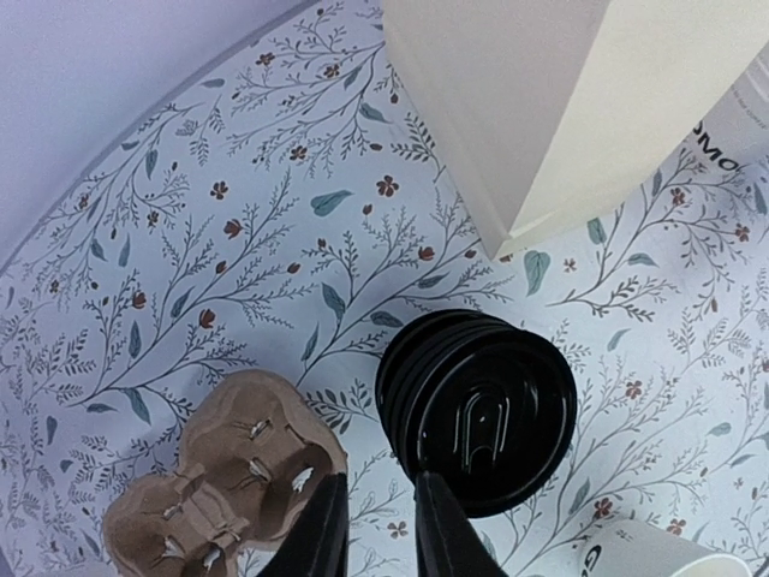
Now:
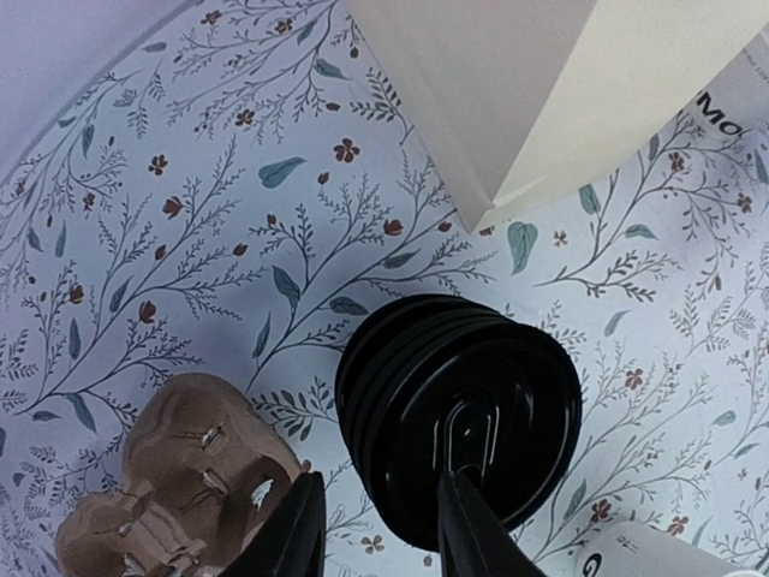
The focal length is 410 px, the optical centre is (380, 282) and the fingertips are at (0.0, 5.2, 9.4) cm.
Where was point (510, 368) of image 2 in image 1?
[518, 368]
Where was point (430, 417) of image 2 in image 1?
[452, 406]
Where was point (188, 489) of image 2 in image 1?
[236, 474]
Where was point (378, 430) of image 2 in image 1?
[410, 418]
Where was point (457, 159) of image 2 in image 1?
[481, 196]
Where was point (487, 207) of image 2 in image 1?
[504, 237]
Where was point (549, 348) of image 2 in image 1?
[550, 350]
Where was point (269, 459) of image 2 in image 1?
[315, 446]
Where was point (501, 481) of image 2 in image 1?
[511, 462]
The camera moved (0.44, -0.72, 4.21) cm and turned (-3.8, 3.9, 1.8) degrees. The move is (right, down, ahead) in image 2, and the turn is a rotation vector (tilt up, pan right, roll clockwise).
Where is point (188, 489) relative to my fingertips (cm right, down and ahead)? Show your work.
Match in image 1: (236, 474)
Lens distortion: too large to triangulate
Depth: about 20.8 cm
Right of the camera: about -11.7 cm
Down from the camera: about 12.5 cm
From the fingertips = (right, down, depth) - fingertips = (-11.7, 12.5, 20.8) - (0.0, 5.2, 9.4) = (-11.7, 7.3, 11.4) cm
Between the fingers? no
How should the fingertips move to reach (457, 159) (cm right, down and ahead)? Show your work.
Match in image 1: (481, 196)
Lens distortion: small
Corrected for the turn = (481, 196) rotated by (3.8, -3.9, -1.8) degrees = (450, 166)
Disparity in x = 450 - 457 = -7 px, too small to triangulate
Depth: about 20.3 cm
Right of the camera: about 3.9 cm
Down from the camera: about -6.4 cm
From the fingertips = (right, down, depth) - fingertips = (3.9, -6.4, 20.3) - (0.0, 5.2, 9.4) = (3.9, -11.6, 10.9) cm
Between the fingers? no
